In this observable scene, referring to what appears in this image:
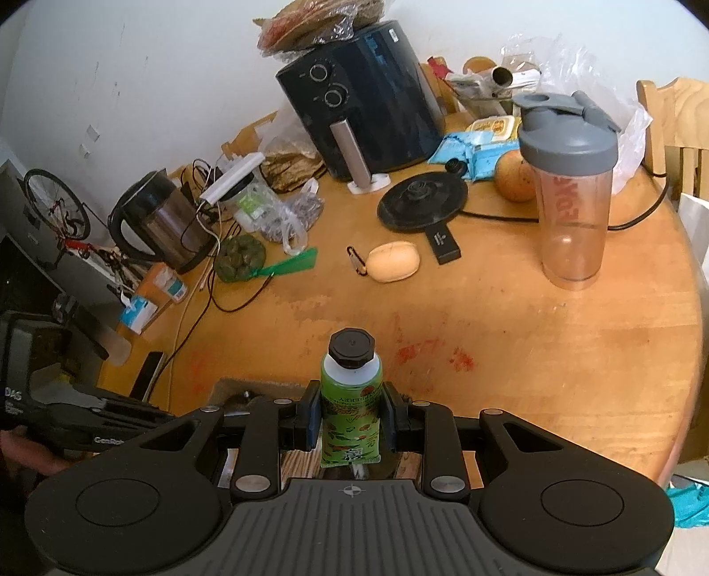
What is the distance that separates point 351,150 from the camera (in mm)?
532

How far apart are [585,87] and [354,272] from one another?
0.493 m

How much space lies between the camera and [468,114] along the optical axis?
2.281ft

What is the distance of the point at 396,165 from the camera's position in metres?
0.609

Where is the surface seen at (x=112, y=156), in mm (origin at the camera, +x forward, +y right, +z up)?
(1127, -1190, 732)

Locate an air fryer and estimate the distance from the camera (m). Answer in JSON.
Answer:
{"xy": [358, 106], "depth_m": 0.519}

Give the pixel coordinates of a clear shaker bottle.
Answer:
(571, 195)

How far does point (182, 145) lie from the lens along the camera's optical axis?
1050 mm

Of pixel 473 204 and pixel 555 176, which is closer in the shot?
pixel 555 176

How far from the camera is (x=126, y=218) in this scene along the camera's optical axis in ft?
2.037

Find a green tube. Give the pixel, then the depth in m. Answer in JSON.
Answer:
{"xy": [350, 412], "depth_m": 0.113}

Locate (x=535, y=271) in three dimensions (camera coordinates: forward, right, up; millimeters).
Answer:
(347, 206, 44)

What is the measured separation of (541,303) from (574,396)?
0.369ft

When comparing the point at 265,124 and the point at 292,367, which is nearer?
the point at 292,367

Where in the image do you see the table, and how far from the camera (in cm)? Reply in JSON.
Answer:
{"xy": [509, 319], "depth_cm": 32.5}

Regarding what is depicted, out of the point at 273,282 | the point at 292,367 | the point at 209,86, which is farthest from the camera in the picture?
the point at 209,86

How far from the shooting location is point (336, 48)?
16.80 inches

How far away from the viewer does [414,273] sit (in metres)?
0.425

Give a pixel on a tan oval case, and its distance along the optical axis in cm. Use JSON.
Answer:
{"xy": [394, 261], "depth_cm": 40.7}

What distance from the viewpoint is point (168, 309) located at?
26.26 inches

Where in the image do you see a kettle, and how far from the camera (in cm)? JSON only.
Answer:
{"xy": [155, 222], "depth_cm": 65.4}

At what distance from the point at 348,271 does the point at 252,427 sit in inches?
16.34

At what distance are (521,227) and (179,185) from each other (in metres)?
1.241
